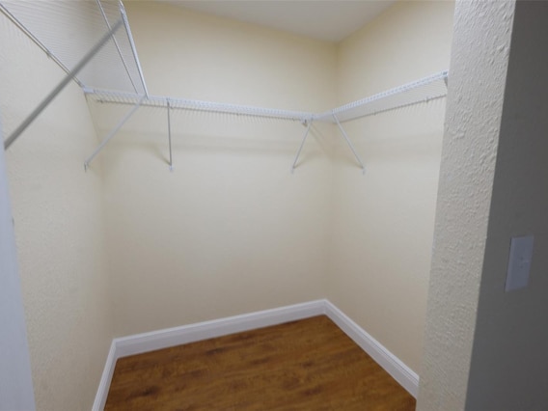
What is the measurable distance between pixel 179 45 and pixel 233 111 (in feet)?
1.78

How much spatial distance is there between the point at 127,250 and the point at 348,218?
5.55 ft

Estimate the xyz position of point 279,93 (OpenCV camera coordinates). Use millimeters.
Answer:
(43, -894, 2042)

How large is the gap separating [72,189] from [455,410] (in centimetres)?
156

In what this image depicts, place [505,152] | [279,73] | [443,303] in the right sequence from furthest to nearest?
[279,73] → [443,303] → [505,152]

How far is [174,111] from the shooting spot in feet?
5.85

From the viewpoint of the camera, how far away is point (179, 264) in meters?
1.95

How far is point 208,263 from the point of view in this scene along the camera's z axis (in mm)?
2028

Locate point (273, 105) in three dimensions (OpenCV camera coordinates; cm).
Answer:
(0, -79, 203)

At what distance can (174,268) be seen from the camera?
1941mm

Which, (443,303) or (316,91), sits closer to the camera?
(443,303)

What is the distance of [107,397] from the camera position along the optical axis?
155 centimetres

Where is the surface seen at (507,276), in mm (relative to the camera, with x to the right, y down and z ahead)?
(506, 153, 547)

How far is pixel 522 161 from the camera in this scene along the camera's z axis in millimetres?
507

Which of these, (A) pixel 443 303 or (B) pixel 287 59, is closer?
(A) pixel 443 303

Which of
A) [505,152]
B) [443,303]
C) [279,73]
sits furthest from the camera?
[279,73]

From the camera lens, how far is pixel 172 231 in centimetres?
190

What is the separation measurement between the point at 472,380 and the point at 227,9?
221 cm

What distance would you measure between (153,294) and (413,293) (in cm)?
179

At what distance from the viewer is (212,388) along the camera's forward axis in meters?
1.61

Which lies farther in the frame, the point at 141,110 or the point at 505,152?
the point at 141,110

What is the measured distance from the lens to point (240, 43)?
1.89 m

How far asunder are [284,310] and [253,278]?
434 millimetres
